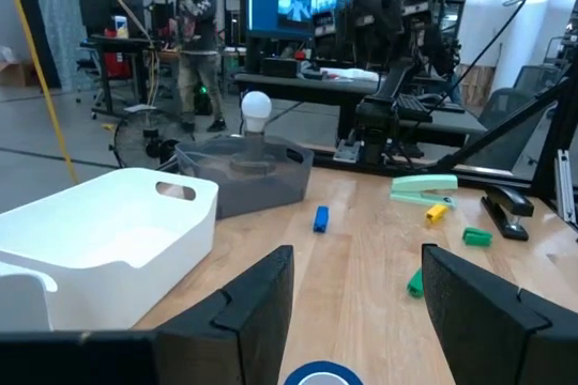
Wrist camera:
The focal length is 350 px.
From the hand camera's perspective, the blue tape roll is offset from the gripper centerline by 15.2 centimeters down.
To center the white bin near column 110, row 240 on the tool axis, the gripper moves 26.9 centimeters left and 13.7 centimeters down.
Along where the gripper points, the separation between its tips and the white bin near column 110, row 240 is 27.6 centimeters.
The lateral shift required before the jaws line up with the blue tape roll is 1.1 centimeters left.
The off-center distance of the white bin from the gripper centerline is 26.9 centimeters left.
